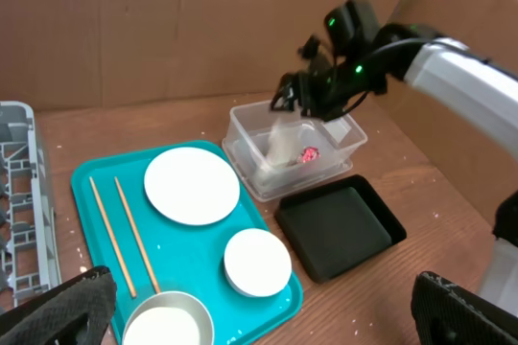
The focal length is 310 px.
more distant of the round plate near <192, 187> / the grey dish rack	the round plate
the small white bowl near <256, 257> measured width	0.118 m
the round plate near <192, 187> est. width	0.184 m
